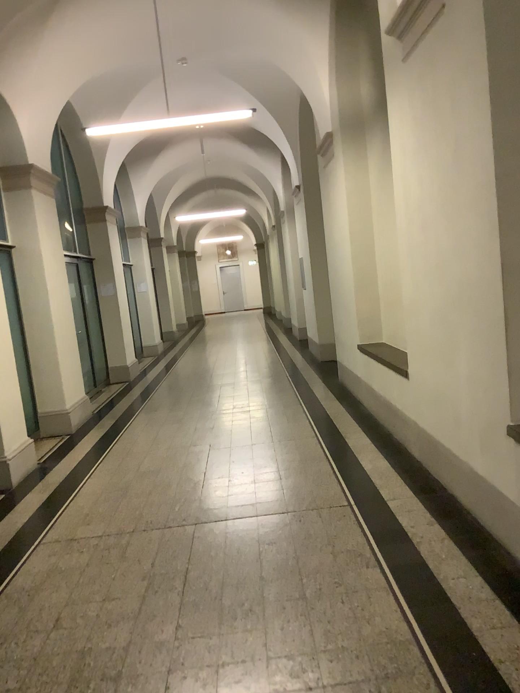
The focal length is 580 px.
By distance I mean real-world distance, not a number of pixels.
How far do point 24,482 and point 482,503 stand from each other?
3487mm

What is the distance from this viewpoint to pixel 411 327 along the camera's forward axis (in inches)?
164

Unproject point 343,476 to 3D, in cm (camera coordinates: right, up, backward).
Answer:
(63, -102, -426)

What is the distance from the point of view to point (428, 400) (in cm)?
397

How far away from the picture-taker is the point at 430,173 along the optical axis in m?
3.41

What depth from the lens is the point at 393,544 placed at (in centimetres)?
313

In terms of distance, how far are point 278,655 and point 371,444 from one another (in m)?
2.68

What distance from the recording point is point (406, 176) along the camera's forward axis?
3.87m

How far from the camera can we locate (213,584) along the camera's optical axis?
2932mm

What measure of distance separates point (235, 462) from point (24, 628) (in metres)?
2.32

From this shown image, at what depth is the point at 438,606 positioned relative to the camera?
2.53 meters

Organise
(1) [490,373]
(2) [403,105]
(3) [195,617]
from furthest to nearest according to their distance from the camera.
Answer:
(2) [403,105]
(1) [490,373]
(3) [195,617]

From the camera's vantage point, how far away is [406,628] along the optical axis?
7.91 ft

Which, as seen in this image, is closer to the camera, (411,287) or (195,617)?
(195,617)

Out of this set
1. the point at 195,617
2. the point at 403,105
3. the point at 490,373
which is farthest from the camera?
the point at 403,105

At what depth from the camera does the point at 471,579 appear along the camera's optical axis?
2703mm

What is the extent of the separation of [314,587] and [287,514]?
912 millimetres

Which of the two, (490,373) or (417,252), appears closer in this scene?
(490,373)

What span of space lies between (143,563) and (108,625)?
1.92 ft

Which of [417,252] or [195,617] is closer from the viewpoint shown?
[195,617]

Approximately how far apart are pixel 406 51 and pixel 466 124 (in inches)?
43.2

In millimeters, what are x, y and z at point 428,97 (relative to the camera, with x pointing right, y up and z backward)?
(974, 1391, -3318)

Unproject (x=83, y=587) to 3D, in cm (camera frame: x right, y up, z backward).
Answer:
(-92, -131, -304)
